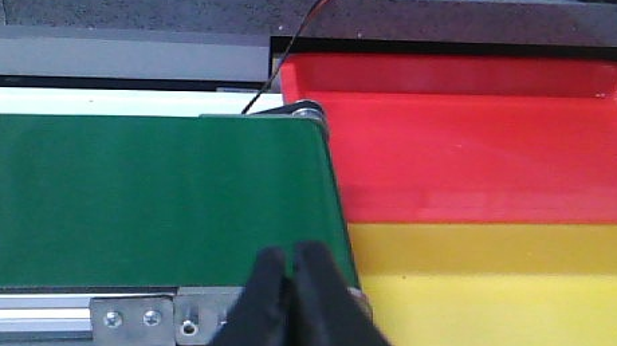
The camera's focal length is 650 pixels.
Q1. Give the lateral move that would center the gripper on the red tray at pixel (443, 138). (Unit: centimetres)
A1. Right 12.6cm

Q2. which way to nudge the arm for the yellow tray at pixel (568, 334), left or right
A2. Right

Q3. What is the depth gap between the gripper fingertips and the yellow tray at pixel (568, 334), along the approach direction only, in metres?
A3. 0.183m

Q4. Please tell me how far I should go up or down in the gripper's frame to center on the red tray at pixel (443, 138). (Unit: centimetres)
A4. Down 13.1cm

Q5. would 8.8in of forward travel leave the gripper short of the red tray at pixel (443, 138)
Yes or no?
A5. Yes

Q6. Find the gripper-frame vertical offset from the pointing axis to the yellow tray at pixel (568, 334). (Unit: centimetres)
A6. Down 15.5cm

